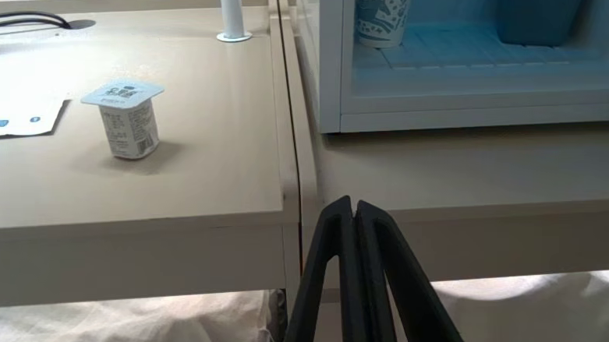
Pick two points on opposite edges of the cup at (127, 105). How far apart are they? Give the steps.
Real size ~ 7.8 cm
Edge pixels: (113, 81), (154, 150)
Size in pixels = sqrt((154 - 113)**2 + (150 - 81)**2) = 80 px
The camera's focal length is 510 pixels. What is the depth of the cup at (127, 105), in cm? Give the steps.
Distance from the camera = focal length * real size / size in pixels = 510 * 7.8 / 80 = 49.7 cm
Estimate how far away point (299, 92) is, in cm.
58.8
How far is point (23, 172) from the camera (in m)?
0.508
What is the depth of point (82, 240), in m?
0.452
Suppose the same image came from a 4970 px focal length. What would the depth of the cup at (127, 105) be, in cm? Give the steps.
Distance from the camera = focal length * real size / size in pixels = 4970 * 7.8 / 80 = 484.6 cm
